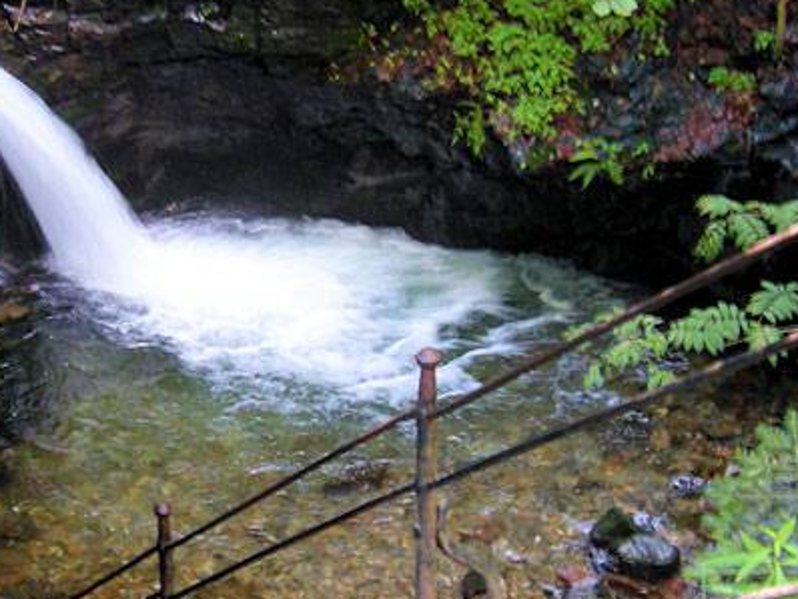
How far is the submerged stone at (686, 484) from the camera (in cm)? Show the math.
Edges: (669, 486), (707, 486)
Actual size ≈ 21.3 cm
Apparent size = 707 - 669 = 38 px
Focal length ≈ 1020 px
Distance from the camera = focal length * actual size / apparent size = 1020 * 21.3 / 38 = 571.7 cm
